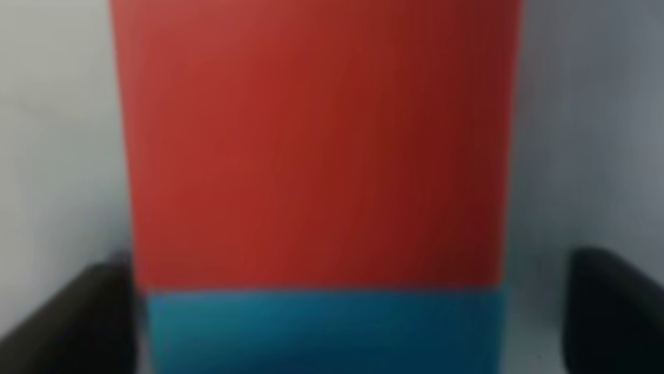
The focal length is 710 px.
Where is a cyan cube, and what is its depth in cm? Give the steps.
Position in the image: (321, 340)
Endpoints: (151, 340), (500, 340)
Apparent size = 500 - 151 = 349 px
True size ~ 4.5 cm
Distance = focal length * true size / apparent size = 710 * 4.5 / 349 = 9.2 cm
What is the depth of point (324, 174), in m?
0.084
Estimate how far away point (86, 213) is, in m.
0.118
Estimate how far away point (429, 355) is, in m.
0.093
